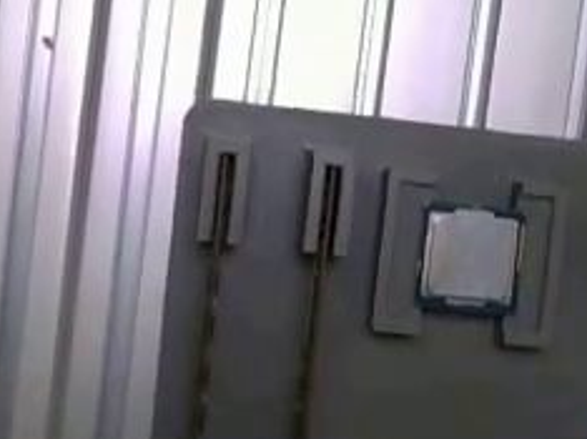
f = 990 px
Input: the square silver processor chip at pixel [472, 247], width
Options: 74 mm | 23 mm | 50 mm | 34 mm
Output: 34 mm
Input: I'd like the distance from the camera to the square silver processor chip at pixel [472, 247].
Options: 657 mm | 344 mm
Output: 344 mm
